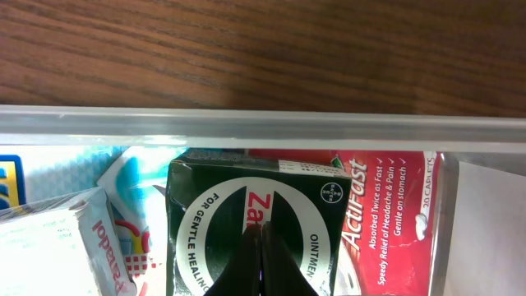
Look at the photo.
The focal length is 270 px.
How far off is the green Zam-Buk box at (233, 191) from the fingertips in each gripper direction?
1.0 centimeters left, 1.4 centimeters up, 1.3 centimeters forward
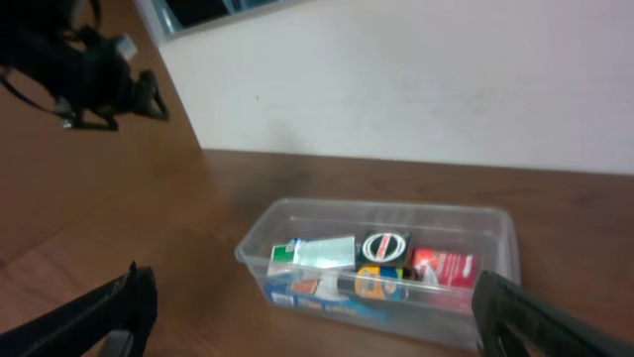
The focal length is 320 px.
How far off is the container at (430, 316) from the fingertips in each gripper direction?
a) 11.7 centimeters left, 19.3 centimeters up, 16.6 centimeters forward
b) 11.7 centimeters right, 19.3 centimeters down, 16.6 centimeters forward
c) 11.7 centimeters right, 19.3 centimeters up, 16.6 centimeters forward
d) 11.7 centimeters left, 19.3 centimeters down, 16.6 centimeters forward
b
